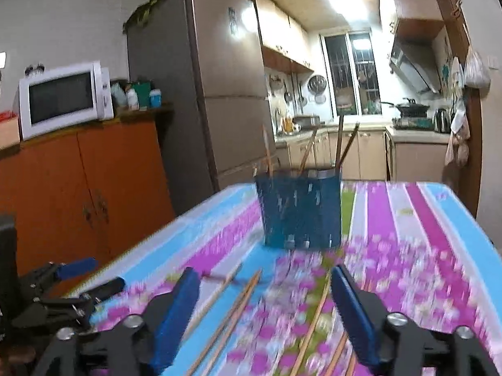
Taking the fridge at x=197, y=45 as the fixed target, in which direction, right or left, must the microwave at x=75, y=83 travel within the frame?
right
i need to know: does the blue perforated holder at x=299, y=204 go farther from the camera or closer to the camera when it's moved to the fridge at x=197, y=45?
farther
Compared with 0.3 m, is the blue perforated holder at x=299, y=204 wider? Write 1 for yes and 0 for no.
0
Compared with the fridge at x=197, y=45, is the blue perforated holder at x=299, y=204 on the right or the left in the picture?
right
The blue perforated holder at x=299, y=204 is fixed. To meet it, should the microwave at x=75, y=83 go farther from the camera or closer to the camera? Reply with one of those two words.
closer
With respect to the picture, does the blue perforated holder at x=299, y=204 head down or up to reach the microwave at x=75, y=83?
up
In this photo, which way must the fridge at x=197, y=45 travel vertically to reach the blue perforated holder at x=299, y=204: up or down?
down
